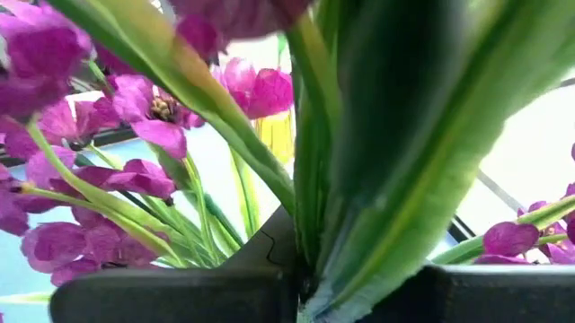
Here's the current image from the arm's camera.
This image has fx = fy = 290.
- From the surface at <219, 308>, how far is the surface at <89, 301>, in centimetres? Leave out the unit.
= 1.5
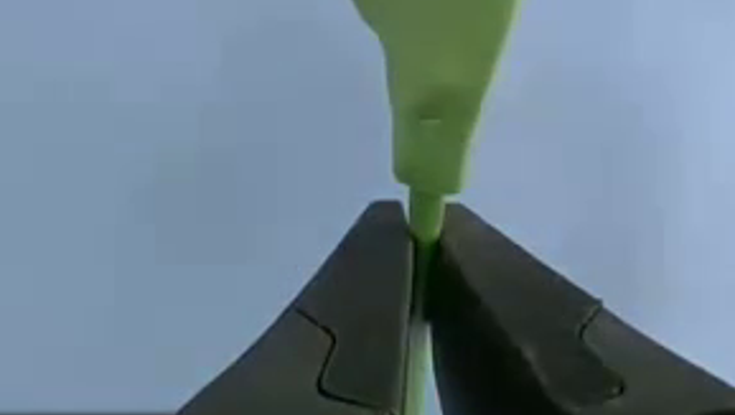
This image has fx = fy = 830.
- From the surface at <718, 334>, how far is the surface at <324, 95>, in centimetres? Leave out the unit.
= 17.9
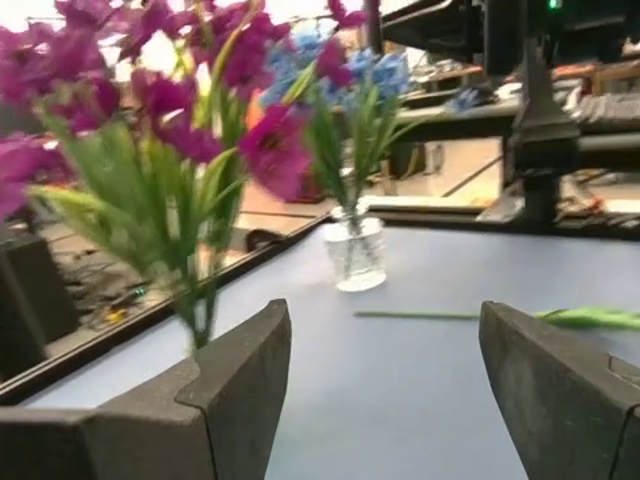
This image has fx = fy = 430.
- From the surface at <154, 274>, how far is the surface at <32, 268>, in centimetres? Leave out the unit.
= 259.7
